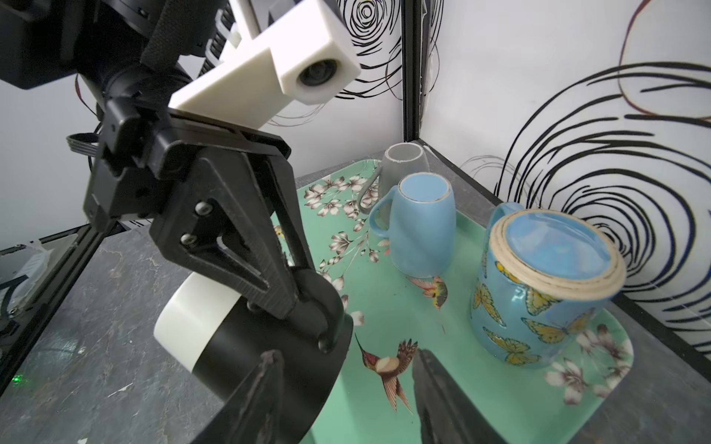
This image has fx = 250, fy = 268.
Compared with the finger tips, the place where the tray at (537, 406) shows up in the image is lower.
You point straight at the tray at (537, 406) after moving 16.3 centimetres to the right and 14.0 centimetres down.
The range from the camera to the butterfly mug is 17.2 centimetres.
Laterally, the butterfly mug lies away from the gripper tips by 14.4 centimetres to the right.
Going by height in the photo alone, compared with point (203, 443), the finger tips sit higher.
